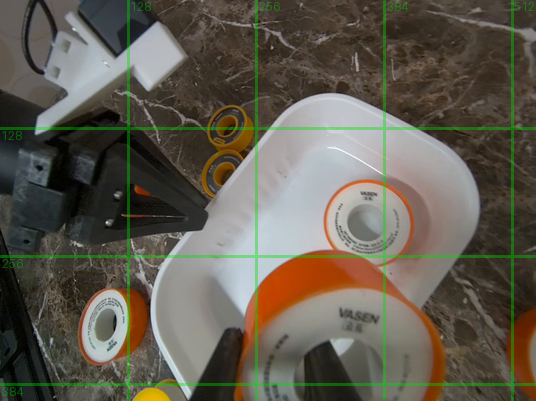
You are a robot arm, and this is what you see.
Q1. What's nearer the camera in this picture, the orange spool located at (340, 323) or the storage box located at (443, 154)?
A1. the orange spool

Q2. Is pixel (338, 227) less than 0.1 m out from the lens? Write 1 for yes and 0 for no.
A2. 0

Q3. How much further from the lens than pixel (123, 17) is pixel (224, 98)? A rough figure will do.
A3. 0.21 m

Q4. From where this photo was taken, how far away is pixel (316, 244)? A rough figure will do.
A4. 0.23 m

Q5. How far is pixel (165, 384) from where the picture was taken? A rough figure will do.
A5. 0.24 m

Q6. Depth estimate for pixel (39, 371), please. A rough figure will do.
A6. 0.30 m

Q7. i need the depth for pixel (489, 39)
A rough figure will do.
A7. 0.24 m

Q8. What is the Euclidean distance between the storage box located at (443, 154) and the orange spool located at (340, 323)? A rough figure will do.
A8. 0.14 m

